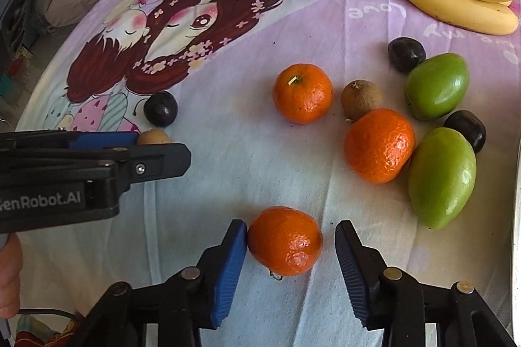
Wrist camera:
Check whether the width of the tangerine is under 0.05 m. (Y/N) Y.
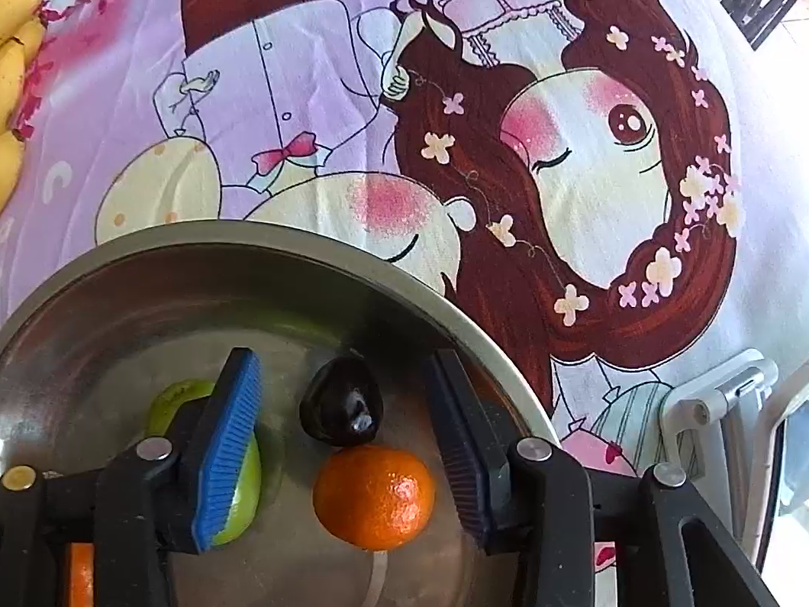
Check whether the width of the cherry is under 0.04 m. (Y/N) Y.
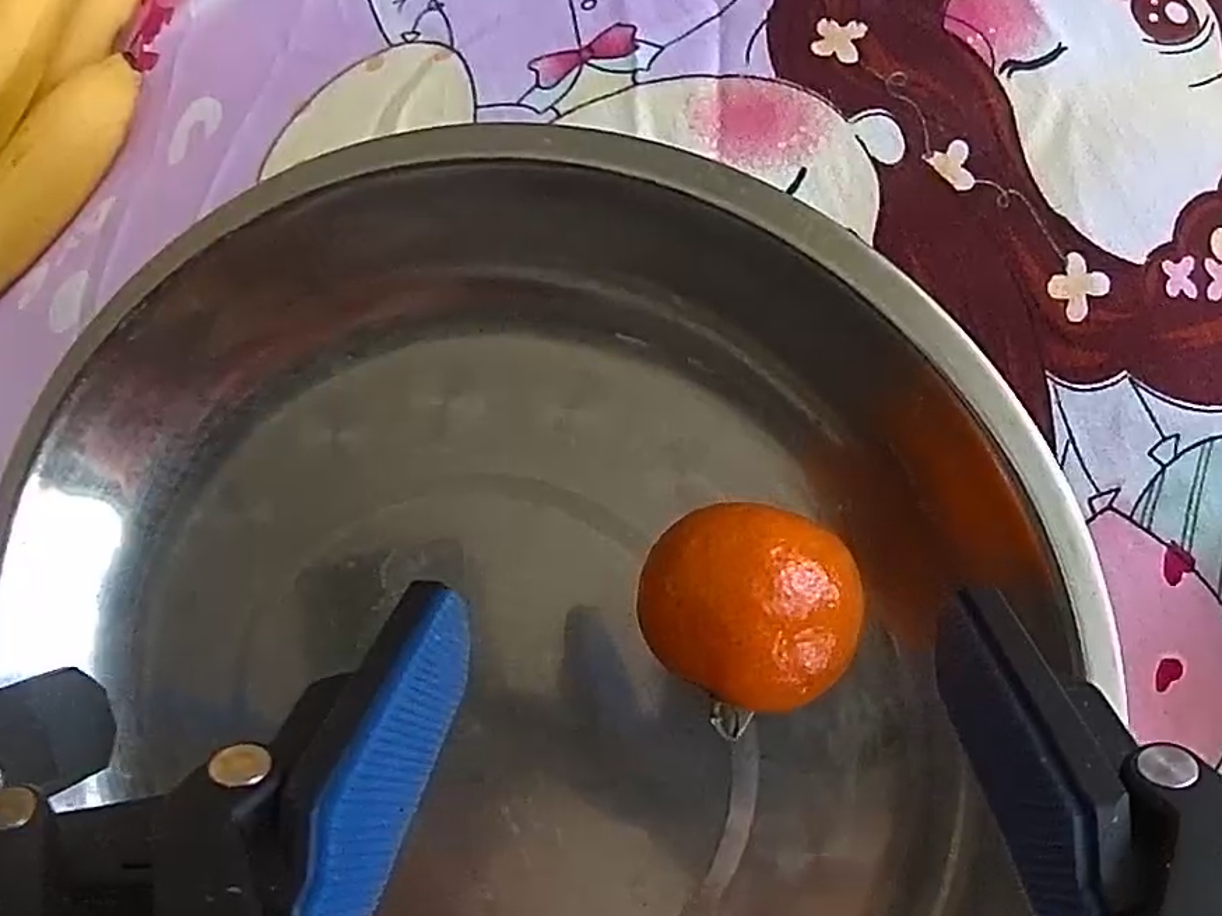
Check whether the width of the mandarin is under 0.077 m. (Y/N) Y.
